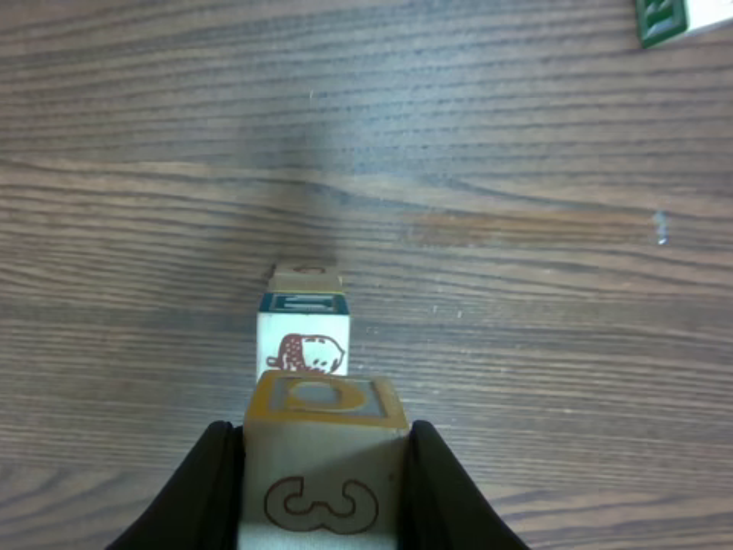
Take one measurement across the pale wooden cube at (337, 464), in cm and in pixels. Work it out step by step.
Real span ≈ 2.6 cm
Endpoints: (245, 459), (401, 468)
Span in pixels = √((401 - 245)² + (468 - 459)²) = 156 px
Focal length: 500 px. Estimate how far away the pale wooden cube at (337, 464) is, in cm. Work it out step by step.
Depth = focal length · real span / span in pixels = 500 · 2.6 / 156 = 8.3 cm
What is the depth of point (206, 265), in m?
0.246
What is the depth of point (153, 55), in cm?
22.8
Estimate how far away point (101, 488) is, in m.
0.268
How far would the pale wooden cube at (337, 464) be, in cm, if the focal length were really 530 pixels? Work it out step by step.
Depth = focal length · real span / span in pixels = 530 · 2.6 / 156 = 8.8 cm
